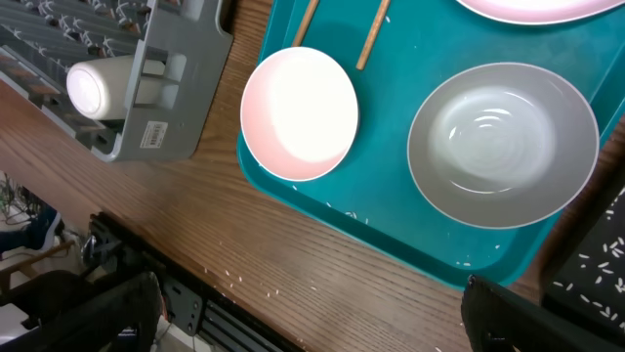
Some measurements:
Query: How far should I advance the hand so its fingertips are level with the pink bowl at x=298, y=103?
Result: 24.1 centimeters
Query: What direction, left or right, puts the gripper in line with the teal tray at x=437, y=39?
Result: right
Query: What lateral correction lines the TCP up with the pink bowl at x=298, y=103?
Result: left 1.3 centimeters
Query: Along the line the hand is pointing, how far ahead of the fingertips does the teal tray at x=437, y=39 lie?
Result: 22.5 centimeters
